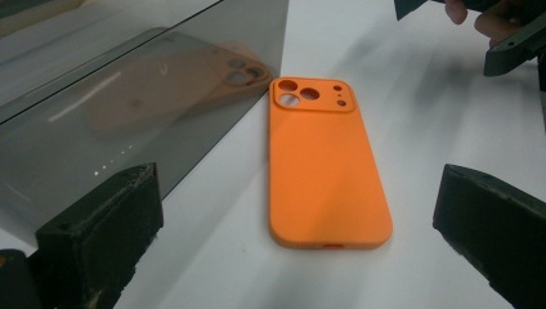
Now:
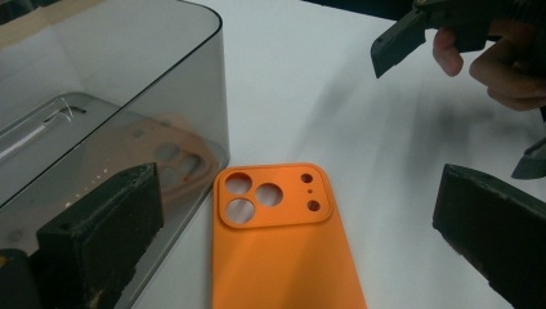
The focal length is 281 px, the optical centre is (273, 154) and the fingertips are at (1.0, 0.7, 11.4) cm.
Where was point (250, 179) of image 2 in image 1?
[296, 85]
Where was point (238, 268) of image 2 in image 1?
[287, 129]
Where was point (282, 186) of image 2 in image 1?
[319, 90]
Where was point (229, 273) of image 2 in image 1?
[281, 132]
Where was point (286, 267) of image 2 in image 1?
[320, 132]
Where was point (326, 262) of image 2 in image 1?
[348, 133]
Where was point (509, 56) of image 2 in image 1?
[507, 12]
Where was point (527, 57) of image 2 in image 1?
[521, 14]
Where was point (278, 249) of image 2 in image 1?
[315, 122]
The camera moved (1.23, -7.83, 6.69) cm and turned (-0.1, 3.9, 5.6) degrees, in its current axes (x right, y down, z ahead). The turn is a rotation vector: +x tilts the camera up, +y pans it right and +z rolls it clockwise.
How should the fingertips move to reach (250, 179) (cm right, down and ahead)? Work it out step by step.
In image 1: (296, 85)
Lens distortion: small
Corrected for the turn = (296, 85) rotated by (0.1, -3.9, -5.6) degrees = (270, 84)
Parallax in y = 84 - 179 = -95 px
Pixels from centre = 84 - 154 = -70 px
Depth = (focal length · move down - pixels from centre · move ahead) / parallax = (281 · (-7.83) - (-70) · 6.69) / (-95) = (-2200.23 - (-468.3)) / (-95) = -1731.93 / (-95) = 18.2 cm
Right of the camera = (x - centre x) · depth / focal length = (250 - 273) · 18.2 / 281 = -1.5 cm
Down from the camera = (y - centre y) · depth / focal length = (179 - 154) · 18.2 / 281 = 1.6 cm
From the fingertips = (right, down, depth) - fingertips = (-1.5, 1.6, 18.2) - (1.0, 0.7, 11.4) = (-2.5, 0.9, 6.8) cm
Is that point where the fingertips would close? no
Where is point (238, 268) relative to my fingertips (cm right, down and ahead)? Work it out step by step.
In image 1: (287, 129)
Lens distortion: small
Corrected for the turn = (287, 129) rotated by (0.1, -3.9, -5.6) degrees = (265, 128)
Parallax in y = 128 - 268 = -140 px
Pixels from centre = 128 - 154 = -26 px
Depth = (focal length · move down - pixels from centre · move ahead) / parallax = (281 · (-7.83) - (-26) · 6.69) / (-140) = (-2200.23 - (-173.94)) / (-140) = -2026.29 / (-140) = 14.5 cm
Right of the camera = (x - centre x) · depth / focal length = (238 - 273) · 14.5 / 281 = -1.8 cm
Down from the camera = (y - centre y) · depth / focal length = (268 - 154) · 14.5 / 281 = 5.9 cm
From the fingertips = (right, down, depth) - fingertips = (-1.8, 5.9, 14.5) - (1.0, 0.7, 11.4) = (-2.8, 5.2, 3.1) cm
Is that point where the fingertips would close? no
